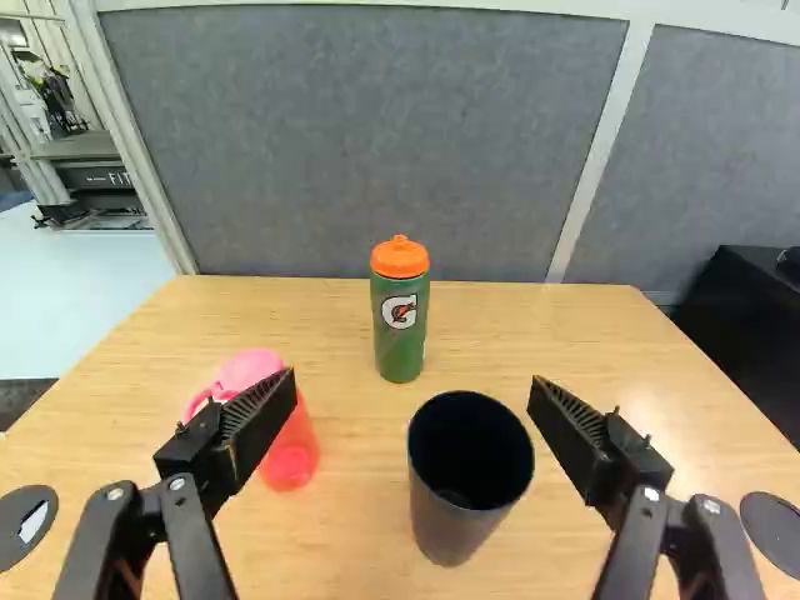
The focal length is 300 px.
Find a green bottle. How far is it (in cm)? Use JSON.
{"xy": [398, 275], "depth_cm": 34.1}
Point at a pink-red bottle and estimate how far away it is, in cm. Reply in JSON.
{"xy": [288, 468], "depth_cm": 31.3}
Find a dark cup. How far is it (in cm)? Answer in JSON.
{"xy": [470, 449], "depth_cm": 28.4}
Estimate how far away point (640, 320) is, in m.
0.602
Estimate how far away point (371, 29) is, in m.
0.452
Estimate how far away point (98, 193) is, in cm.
244.5
